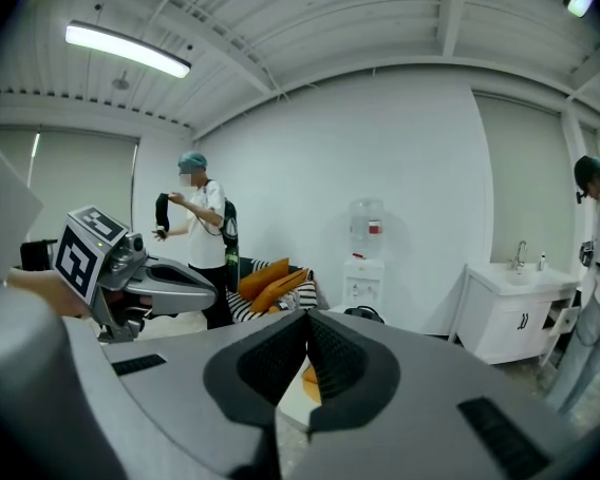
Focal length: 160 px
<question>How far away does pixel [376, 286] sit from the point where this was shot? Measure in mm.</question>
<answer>Looks like 1057 millimetres.</answer>
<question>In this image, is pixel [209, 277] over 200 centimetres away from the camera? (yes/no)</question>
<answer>No.</answer>
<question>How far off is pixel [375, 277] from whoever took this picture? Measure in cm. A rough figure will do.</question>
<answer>Close to 105 centimetres.</answer>
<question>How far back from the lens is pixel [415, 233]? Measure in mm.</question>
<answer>Pixel [415, 233] sits about 1128 millimetres away.</answer>
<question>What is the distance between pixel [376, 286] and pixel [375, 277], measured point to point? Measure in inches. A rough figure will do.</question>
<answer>Around 3 inches, point to point.</answer>
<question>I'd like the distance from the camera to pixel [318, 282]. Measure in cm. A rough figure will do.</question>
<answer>About 161 centimetres from the camera.</answer>
